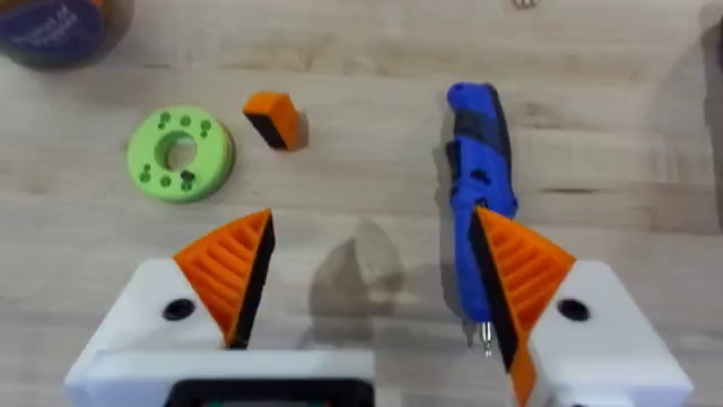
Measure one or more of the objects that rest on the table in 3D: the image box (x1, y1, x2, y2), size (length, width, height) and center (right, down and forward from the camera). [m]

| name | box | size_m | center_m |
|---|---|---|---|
| orange and black block | [243, 92, 300, 150] | [0.034, 0.024, 0.087] | [-0.069, -0.066, 0.341] |
| green plastic ring | [127, 106, 235, 202] | [0.090, 0.084, 0.022] | [-0.158, -0.042, 0.373] |

